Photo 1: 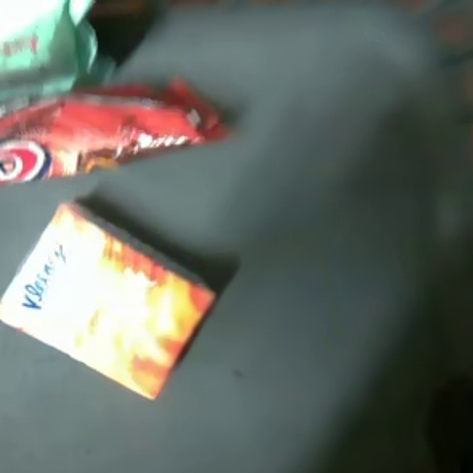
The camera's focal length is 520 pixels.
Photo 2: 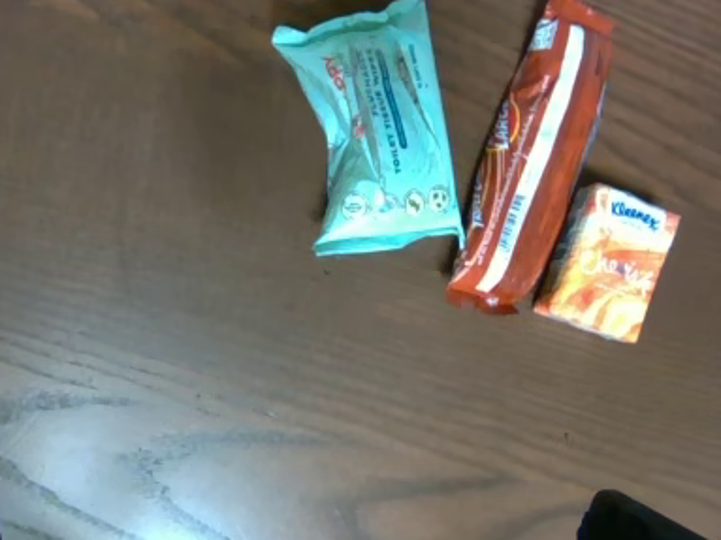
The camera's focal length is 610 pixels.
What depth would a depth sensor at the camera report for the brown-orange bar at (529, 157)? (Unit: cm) 31.1cm.
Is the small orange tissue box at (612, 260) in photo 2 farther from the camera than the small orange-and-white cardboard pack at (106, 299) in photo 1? Yes.
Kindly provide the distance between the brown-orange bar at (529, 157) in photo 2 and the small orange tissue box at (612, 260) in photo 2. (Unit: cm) 7.1cm.
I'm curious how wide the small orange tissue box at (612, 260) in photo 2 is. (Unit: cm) 5.6cm.
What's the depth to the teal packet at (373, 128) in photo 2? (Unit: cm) 28.6cm.
